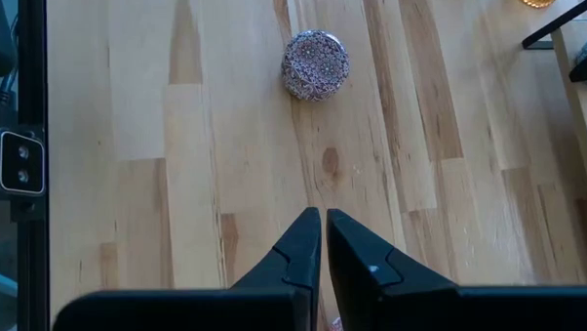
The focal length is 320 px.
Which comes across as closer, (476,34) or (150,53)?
(150,53)

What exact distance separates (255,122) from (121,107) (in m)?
0.12

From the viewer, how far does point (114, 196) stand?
27.8cm

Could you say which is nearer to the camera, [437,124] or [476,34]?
[437,124]

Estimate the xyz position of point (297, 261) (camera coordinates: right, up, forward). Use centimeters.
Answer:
(0.1, -2.0, 6.8)

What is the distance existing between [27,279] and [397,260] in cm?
31.1

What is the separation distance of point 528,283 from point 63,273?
1.494 feet

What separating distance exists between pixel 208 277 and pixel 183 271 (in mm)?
22

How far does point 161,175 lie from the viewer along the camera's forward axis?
0.29 meters

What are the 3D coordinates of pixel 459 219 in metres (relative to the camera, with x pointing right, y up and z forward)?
(0.178, -0.058, 0.334)

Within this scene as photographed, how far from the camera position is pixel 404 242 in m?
0.32

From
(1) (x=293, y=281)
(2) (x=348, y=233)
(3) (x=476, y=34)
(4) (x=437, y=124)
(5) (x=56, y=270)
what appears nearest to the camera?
(1) (x=293, y=281)

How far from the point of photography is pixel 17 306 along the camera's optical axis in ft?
0.83

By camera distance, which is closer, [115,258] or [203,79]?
[115,258]

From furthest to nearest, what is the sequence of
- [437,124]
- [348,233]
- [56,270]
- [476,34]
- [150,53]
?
1. [476,34]
2. [437,124]
3. [150,53]
4. [56,270]
5. [348,233]

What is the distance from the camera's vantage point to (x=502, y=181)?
35.1cm

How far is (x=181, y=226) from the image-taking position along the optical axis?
0.932ft

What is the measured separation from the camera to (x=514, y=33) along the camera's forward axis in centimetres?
38.8

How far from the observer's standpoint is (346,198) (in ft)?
1.03

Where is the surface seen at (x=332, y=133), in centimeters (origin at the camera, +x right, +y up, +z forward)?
(4.1, 3.3, 32.3)

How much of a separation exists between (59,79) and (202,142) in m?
0.14

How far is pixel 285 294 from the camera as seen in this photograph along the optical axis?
0.114ft

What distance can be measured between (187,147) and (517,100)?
38.1 cm
